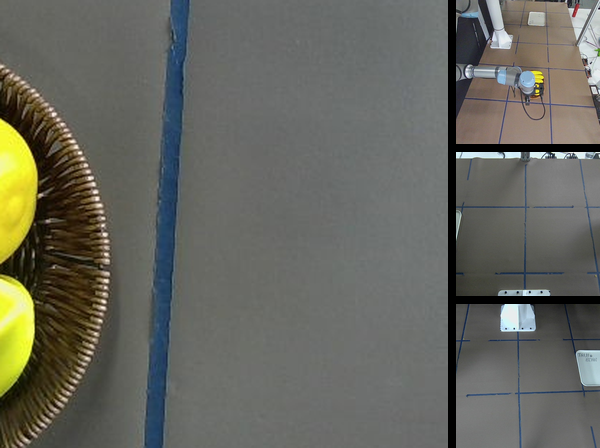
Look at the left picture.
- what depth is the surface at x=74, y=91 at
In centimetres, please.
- 35.7 cm
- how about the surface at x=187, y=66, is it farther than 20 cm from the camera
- Yes
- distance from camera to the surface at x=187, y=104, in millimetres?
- 359 mm
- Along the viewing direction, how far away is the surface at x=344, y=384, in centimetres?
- 36.9 cm
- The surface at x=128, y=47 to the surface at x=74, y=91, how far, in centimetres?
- 3.8 cm
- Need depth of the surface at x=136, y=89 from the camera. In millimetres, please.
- 357 mm
